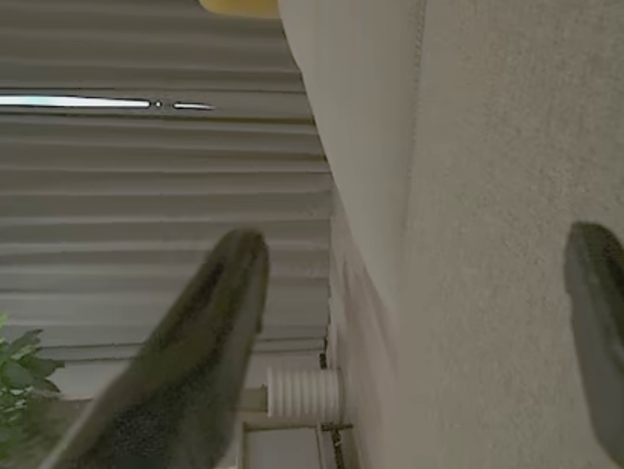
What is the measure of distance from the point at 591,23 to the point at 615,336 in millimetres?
132

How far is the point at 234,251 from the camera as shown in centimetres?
10.2

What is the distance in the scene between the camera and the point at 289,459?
3145mm

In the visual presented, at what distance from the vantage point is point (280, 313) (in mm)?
4245

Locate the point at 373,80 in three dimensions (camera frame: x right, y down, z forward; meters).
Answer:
(0.056, -0.140, 0.671)

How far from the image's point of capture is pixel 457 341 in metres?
0.30

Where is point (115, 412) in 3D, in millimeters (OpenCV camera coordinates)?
(-19, 18, 79)

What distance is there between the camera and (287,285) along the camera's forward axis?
4.18m

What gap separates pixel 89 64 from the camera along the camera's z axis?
3.70 metres

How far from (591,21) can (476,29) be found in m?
0.10

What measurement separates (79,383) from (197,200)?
3.696 ft

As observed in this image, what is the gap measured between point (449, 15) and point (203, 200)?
3.73 metres

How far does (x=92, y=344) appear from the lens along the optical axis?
14.078 ft

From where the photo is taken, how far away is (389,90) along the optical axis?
64.0 centimetres

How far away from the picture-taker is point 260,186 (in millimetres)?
3986

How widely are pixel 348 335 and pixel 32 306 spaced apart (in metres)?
1.78

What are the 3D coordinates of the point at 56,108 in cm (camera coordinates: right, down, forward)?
(-122.8, -61.8, 376.4)

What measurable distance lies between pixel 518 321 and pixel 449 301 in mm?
77
